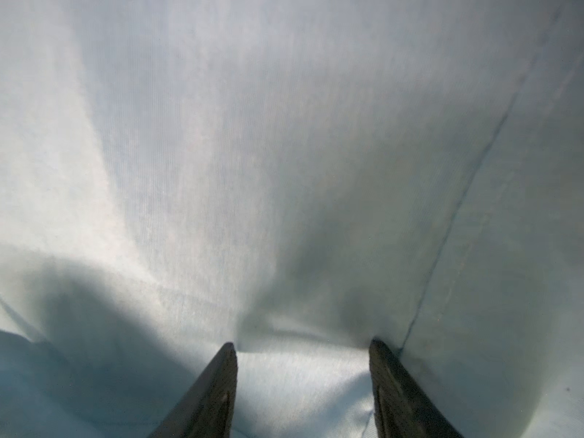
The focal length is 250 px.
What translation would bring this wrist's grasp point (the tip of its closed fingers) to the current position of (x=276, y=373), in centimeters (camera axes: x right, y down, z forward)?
(-0.8, 1.2, 1.1)

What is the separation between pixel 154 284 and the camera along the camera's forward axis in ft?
0.32

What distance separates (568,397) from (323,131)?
12.1 cm

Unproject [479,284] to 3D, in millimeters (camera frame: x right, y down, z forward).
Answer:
(60, 20, 77)

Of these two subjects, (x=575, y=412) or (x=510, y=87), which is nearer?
(x=510, y=87)

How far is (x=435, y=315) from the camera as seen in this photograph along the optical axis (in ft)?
0.27

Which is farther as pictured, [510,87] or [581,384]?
[581,384]

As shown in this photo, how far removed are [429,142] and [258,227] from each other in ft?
0.18

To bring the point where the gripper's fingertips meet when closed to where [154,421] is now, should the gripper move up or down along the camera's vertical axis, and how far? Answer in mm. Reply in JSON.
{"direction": "down", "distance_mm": 43}

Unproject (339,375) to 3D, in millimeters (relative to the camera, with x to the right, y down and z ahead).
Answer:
(20, 59, 100)

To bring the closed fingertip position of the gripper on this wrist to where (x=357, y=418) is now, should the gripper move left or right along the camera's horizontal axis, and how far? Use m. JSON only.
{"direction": "right", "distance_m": 0.026}

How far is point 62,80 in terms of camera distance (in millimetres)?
76

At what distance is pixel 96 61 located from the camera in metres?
0.07

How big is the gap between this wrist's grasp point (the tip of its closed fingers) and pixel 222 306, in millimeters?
34

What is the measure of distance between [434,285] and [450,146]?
4.2 cm

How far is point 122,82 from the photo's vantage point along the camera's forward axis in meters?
0.07

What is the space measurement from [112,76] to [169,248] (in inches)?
2.08

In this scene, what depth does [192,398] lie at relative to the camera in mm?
70

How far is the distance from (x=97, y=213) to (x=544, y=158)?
0.460ft

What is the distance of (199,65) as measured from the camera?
6.8cm

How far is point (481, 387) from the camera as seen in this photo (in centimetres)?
8.9

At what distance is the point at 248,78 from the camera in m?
0.07

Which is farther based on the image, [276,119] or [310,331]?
[310,331]

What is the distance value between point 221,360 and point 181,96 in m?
0.08

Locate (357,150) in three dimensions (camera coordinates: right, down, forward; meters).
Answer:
(0.019, -0.018, 0.070)
